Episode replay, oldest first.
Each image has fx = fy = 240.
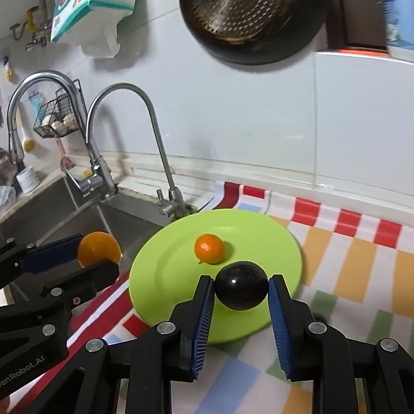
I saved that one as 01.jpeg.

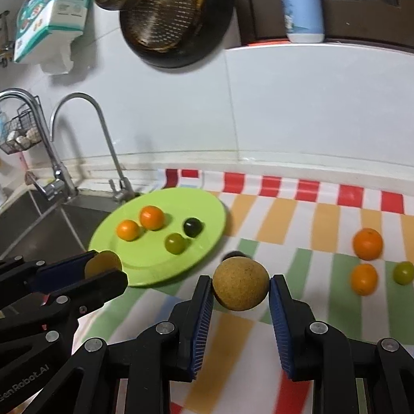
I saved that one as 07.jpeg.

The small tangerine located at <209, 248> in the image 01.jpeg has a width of 1.6 in.
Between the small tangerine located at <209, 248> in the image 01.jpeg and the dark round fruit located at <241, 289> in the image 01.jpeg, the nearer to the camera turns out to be the dark round fruit.
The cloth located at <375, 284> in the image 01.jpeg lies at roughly 10.2 in from the camera.
